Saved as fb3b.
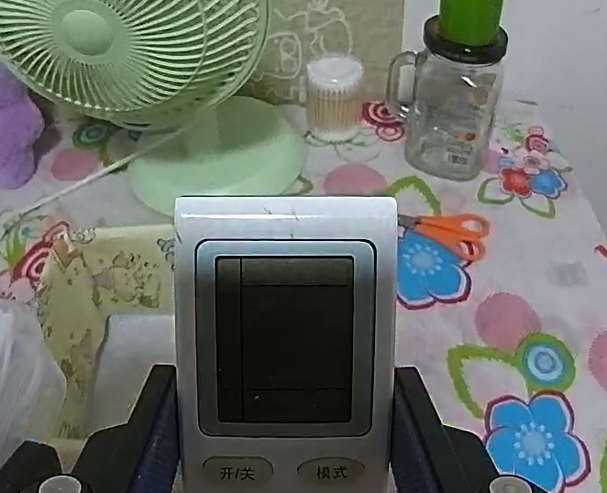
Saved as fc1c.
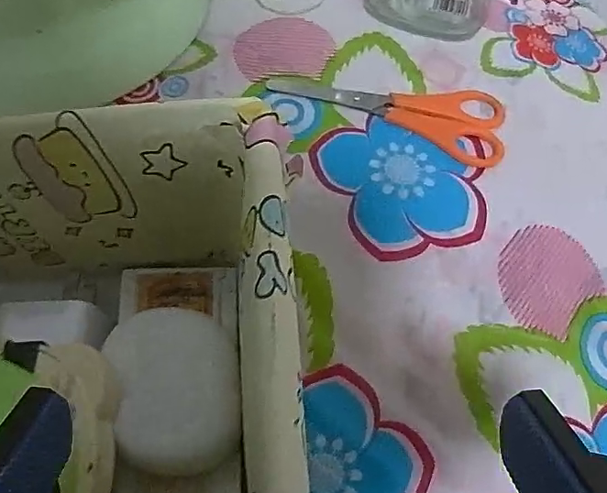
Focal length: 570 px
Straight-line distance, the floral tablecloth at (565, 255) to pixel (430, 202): 0.069m.
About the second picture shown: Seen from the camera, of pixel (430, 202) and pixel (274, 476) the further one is pixel (430, 202).
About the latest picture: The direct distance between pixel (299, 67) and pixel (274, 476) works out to 0.242m.
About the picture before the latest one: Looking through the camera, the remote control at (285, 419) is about 0.108m away.
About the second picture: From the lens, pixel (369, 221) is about 0.251m away.
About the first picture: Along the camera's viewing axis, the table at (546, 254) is 0.455m out.
